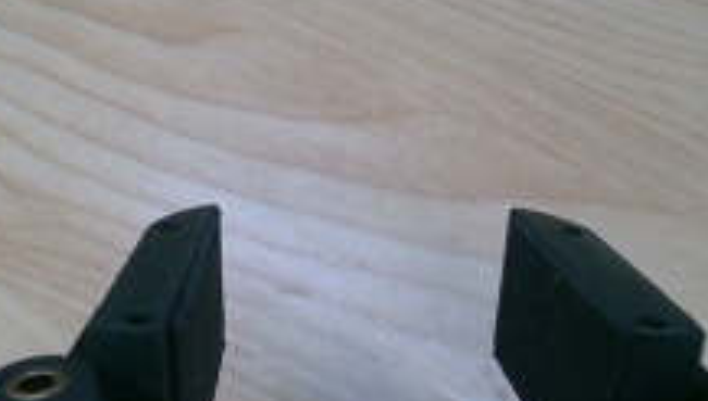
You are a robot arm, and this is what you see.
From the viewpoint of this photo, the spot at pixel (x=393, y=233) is 0.144 m away.
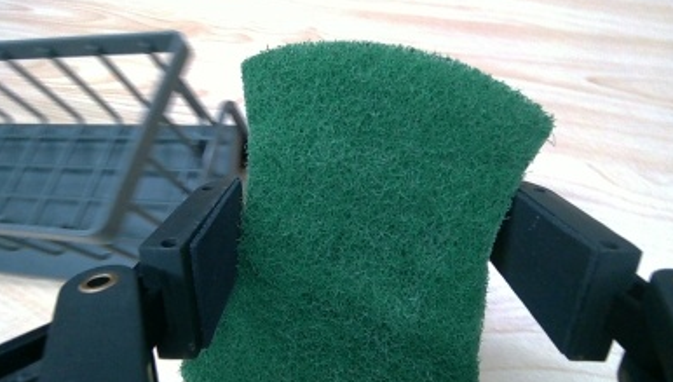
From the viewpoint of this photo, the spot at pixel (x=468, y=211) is 0.077 m away.
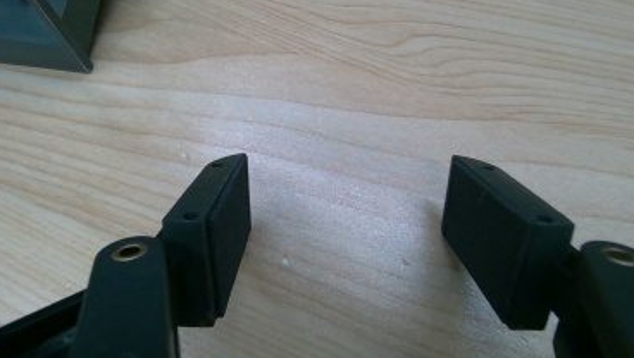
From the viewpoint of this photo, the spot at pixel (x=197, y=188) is 0.078 m away.
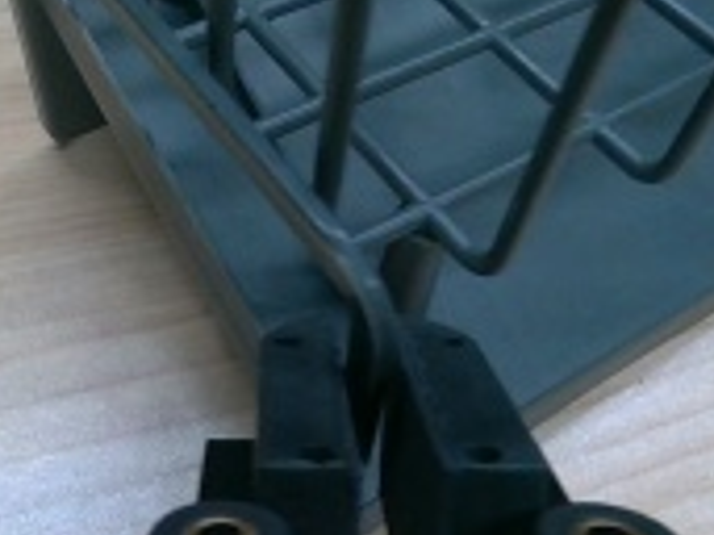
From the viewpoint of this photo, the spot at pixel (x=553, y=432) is 0.146 m away.
